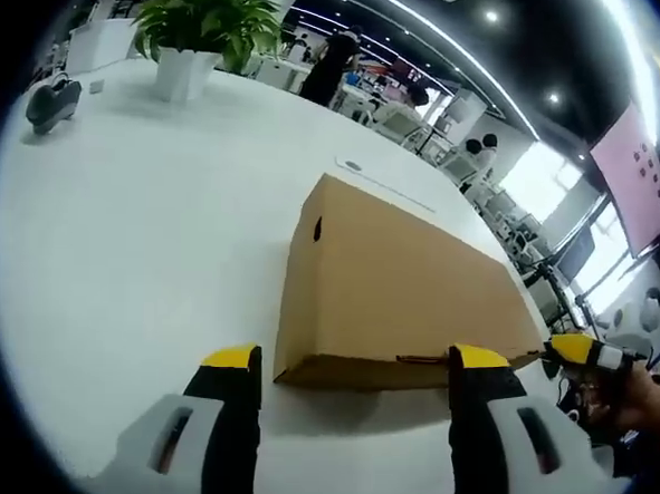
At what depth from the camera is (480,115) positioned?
192.58 inches

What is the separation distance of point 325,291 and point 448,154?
3.111 m

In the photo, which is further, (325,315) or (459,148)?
(459,148)

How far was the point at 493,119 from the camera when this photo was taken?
15.483ft

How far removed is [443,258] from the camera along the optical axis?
189mm

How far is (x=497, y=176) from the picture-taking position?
438.4cm

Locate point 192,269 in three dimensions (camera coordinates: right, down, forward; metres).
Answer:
(-0.118, 0.019, 0.176)

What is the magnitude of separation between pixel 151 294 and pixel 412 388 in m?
0.235

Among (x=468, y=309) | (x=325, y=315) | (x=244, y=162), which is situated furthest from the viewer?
(x=244, y=162)

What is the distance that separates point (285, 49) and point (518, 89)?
4859 millimetres

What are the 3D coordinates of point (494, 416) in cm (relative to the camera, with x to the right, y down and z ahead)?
(5.0, 5.5, 4.6)

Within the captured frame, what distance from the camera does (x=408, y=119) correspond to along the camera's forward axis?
2.017 m

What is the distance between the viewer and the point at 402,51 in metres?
4.511

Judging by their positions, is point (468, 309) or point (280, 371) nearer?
point (280, 371)

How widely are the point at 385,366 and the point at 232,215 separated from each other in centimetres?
21.1

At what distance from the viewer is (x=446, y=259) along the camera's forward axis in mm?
188

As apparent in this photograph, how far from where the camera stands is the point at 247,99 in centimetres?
54.9
